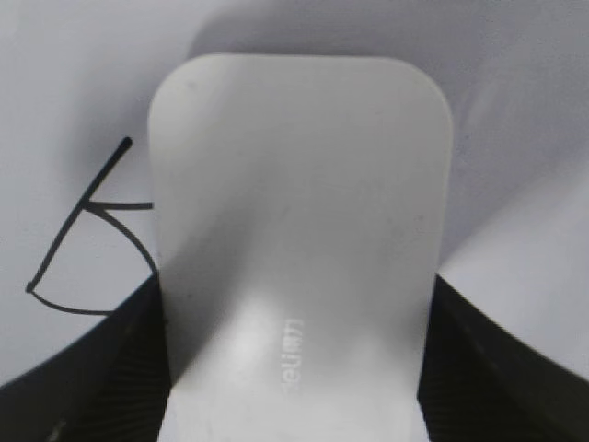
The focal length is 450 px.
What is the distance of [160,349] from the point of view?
9.9 cm

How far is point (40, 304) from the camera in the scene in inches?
6.05

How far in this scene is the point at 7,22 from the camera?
118 millimetres

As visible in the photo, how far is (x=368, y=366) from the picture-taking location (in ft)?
0.363

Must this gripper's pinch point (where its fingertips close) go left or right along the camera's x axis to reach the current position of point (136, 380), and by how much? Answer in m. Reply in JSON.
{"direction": "left", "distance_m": 0.029}

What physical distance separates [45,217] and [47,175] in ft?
0.047

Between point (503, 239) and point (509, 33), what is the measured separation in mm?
62

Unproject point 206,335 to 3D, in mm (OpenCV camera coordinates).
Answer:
(-22, 32, 109)

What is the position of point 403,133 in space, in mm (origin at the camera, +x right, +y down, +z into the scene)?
(23, -15, 95)

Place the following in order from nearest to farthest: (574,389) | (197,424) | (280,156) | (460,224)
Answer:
1. (574,389)
2. (280,156)
3. (197,424)
4. (460,224)

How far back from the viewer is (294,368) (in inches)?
4.39

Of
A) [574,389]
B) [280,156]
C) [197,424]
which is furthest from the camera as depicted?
[197,424]

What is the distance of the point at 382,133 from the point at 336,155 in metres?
0.011

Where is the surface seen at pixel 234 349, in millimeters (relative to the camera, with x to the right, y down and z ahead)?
(-15, 35, 110)

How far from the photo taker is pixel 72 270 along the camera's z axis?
0.485ft

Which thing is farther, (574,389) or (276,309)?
(276,309)

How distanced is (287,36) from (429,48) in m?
0.037

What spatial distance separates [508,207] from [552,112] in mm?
30

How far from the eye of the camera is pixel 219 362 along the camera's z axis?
11.1 cm

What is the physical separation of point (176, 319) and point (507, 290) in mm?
110

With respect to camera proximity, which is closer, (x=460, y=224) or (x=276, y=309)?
(x=276, y=309)

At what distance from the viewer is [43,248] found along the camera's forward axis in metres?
0.145

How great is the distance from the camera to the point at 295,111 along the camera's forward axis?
95 mm

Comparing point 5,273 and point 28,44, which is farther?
point 5,273

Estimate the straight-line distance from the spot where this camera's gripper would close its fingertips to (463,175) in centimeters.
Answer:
6.3

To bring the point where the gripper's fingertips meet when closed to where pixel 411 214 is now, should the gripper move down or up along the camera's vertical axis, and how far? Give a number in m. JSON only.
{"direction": "up", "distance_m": 0.023}

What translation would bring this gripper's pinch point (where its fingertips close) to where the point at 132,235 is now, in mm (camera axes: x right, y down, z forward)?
(-50, -16, 20)
